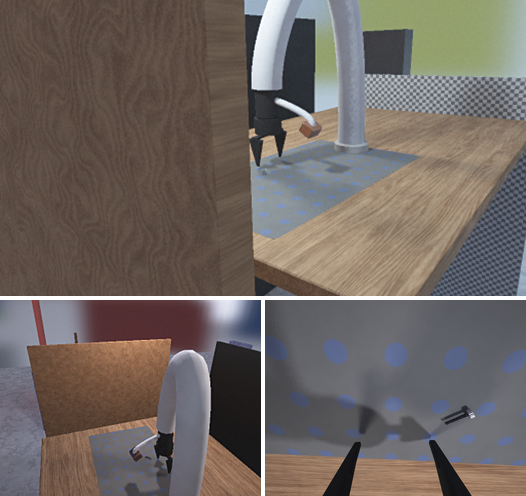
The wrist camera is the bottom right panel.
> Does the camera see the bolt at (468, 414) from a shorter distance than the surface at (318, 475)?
Yep.
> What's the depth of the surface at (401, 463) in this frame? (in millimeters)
I'd estimate 165 mm.
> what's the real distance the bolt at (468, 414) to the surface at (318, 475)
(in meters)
That's roughly 0.250 m.
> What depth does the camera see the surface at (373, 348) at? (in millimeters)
Maybe 81 mm.
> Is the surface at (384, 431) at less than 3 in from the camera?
Nope.
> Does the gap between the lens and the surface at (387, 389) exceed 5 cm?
Yep.
